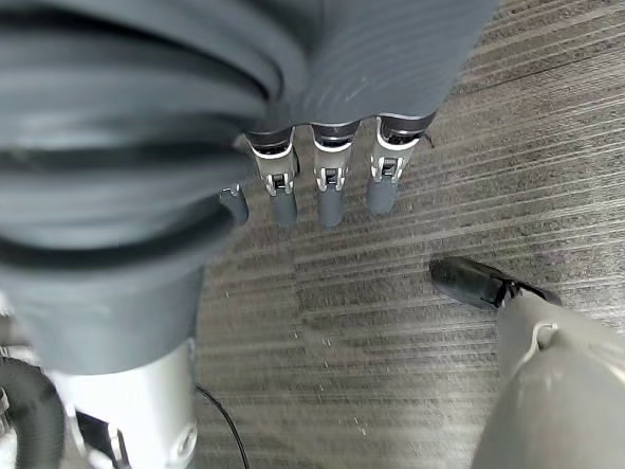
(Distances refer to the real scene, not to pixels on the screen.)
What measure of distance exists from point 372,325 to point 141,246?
60.4 centimetres

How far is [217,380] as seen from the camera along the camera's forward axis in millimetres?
720

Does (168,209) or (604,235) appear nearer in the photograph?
(168,209)

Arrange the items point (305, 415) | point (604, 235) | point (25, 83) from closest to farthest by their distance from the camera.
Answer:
1. point (25, 83)
2. point (604, 235)
3. point (305, 415)

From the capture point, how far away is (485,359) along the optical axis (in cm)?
55.5

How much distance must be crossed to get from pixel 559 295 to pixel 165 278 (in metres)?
0.631

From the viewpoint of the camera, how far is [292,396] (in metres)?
0.662

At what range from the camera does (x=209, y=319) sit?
2.401 feet

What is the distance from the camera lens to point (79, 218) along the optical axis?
0.047m

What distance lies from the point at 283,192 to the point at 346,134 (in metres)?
0.052

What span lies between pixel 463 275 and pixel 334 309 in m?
0.238

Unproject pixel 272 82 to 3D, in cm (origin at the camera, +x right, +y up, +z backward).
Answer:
(-0.8, 3.0, -6.8)

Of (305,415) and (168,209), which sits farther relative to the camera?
(305,415)

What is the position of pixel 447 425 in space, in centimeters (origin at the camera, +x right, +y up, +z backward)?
(23.6, -33.2, -56.8)

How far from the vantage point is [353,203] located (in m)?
0.640

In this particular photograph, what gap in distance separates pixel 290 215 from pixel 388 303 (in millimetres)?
447

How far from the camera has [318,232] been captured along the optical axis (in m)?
0.660

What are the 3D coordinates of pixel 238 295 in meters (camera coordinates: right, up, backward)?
(-0.160, -0.134, -0.712)

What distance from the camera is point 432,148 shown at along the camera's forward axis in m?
0.600

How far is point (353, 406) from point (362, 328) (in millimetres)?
150

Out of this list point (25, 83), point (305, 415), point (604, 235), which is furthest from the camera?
point (305, 415)

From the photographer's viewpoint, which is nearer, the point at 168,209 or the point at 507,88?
the point at 168,209

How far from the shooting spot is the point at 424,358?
0.586 m
